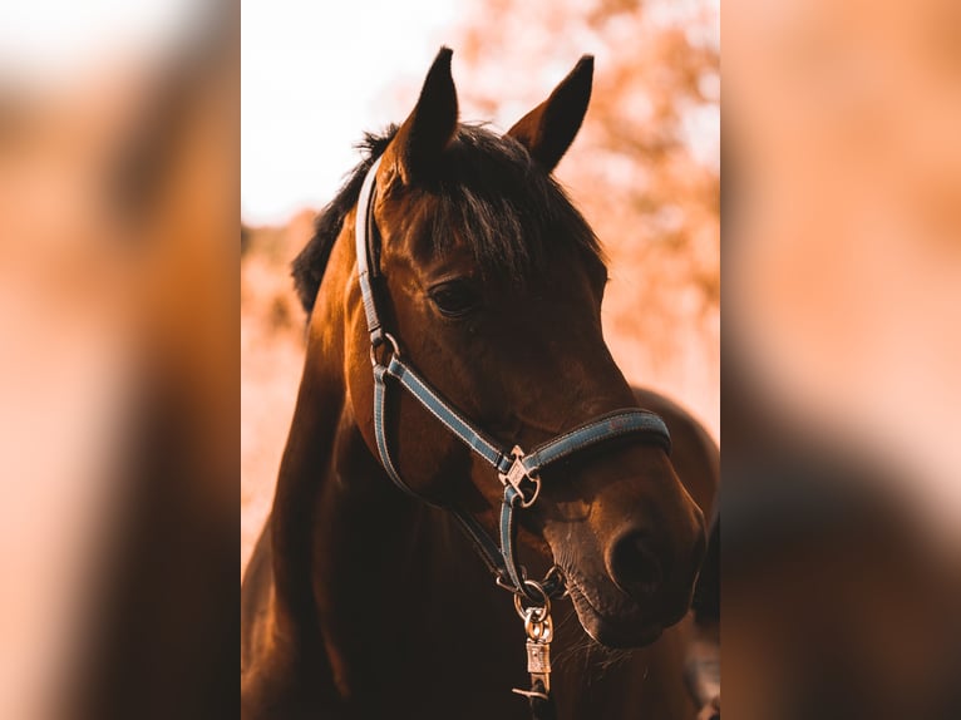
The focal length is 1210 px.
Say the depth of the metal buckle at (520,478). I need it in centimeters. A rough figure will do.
Roughly 128 centimeters

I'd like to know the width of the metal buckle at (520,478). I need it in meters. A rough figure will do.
Roughly 0.04 meters

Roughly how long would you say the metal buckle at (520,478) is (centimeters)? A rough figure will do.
Roughly 6 centimeters

